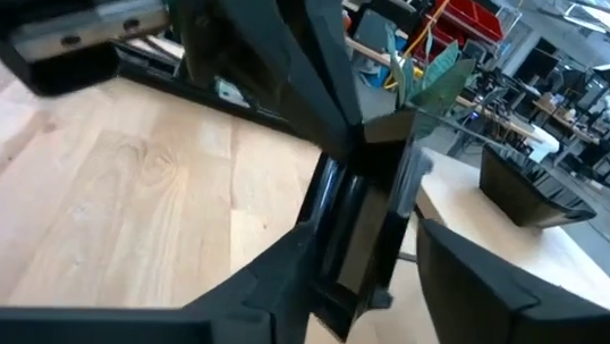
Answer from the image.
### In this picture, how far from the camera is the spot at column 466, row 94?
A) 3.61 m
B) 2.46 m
B) 2.46 m

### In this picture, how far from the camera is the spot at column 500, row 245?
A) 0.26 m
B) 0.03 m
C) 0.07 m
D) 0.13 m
A) 0.26 m

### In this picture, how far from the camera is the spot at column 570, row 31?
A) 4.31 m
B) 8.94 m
A) 4.31 m

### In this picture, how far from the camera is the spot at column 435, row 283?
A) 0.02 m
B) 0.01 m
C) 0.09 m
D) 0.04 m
C) 0.09 m

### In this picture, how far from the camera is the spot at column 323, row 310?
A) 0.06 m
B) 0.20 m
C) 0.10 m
C) 0.10 m

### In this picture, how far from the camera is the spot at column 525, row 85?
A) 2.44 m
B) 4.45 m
B) 4.45 m

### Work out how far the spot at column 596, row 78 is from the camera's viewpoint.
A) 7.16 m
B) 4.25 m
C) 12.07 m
B) 4.25 m

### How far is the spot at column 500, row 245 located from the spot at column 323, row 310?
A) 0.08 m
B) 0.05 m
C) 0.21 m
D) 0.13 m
C) 0.21 m

